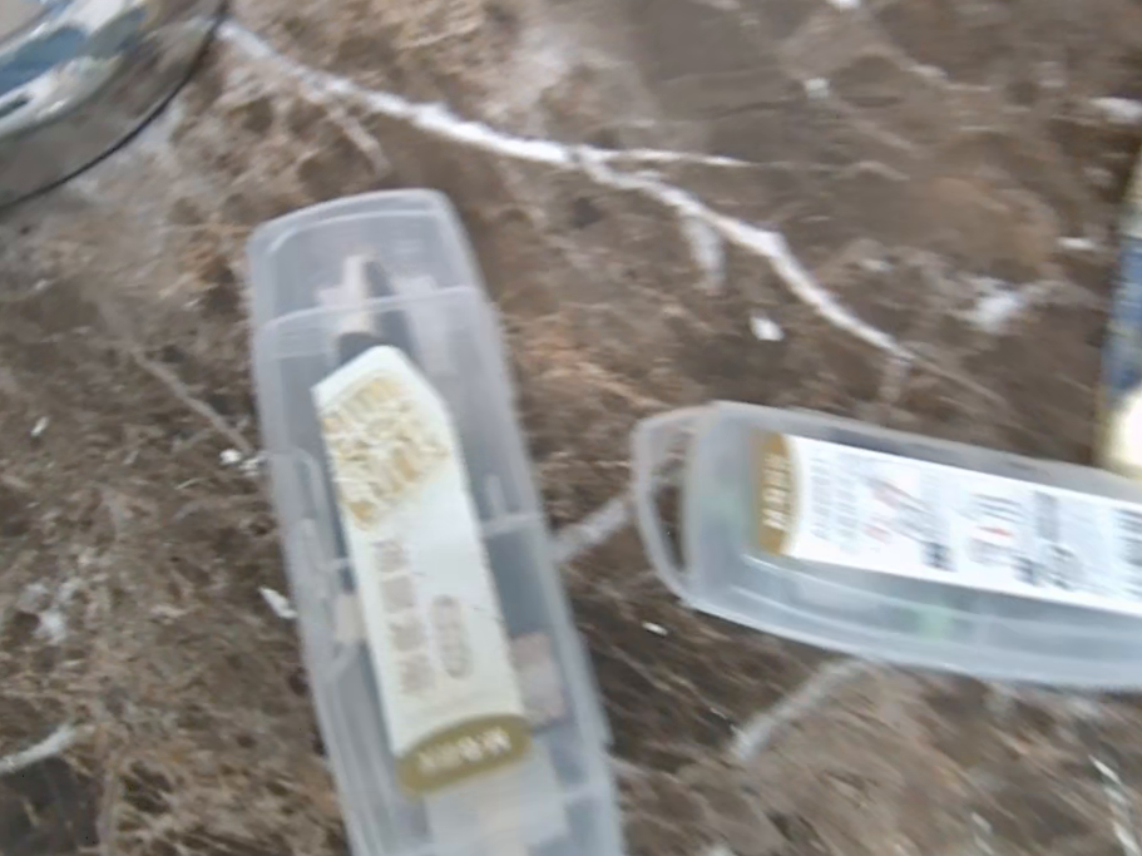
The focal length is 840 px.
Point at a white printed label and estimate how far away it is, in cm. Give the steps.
Pixel: (908, 518)
Edges: (977, 589), (997, 475)
Size in the image = sqrt((997 - 977)^2 + (589 - 475)^2) = 116 px
Actual size: about 2.4 cm
Depth = focal length * actual size / size in the image = 840 * 2.4 / 116 = 17.4 cm
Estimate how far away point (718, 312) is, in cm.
19.8
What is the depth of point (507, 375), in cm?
18.1
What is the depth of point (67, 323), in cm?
16.0
